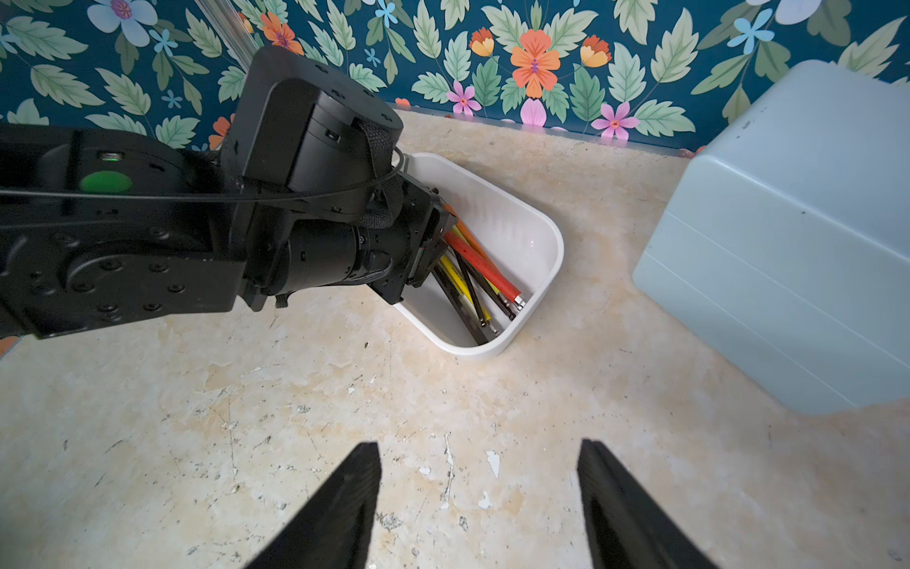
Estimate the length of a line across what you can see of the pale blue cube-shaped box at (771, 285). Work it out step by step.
True size ≈ 22.6 cm
Endpoints: (771, 87), (771, 393)
Apparent size = 393 - 87 = 306 px
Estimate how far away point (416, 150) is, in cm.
50.6
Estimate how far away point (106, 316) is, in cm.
12.2
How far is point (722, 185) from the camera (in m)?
0.204
